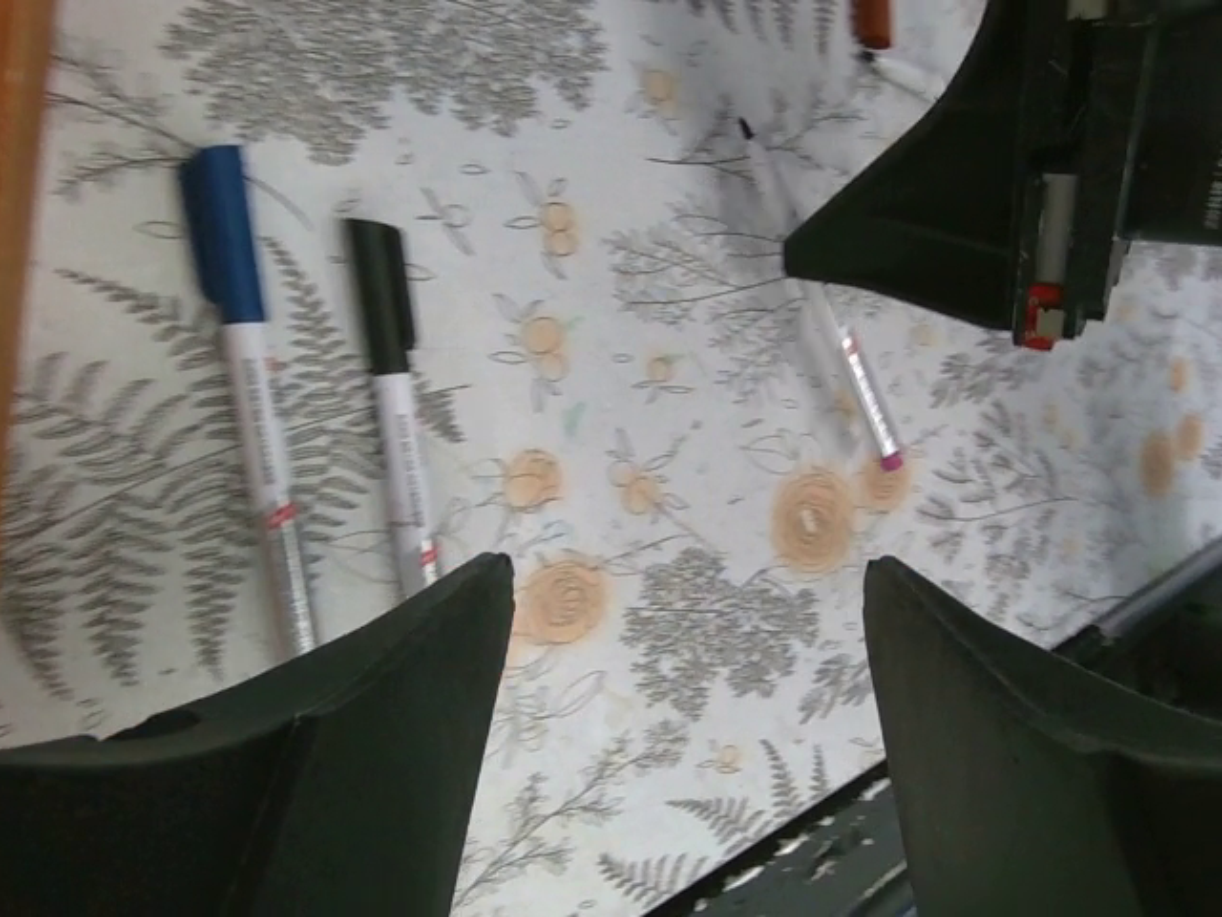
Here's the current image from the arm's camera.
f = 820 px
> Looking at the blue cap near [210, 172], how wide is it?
The real-world width of the blue cap near [210, 172] is close to 0.015 meters.
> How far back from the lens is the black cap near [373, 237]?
Measured from the camera, the black cap near [373, 237] is 0.211 meters away.
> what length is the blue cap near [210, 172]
A ruler laid along the blue cap near [210, 172] would read about 0.040 meters.
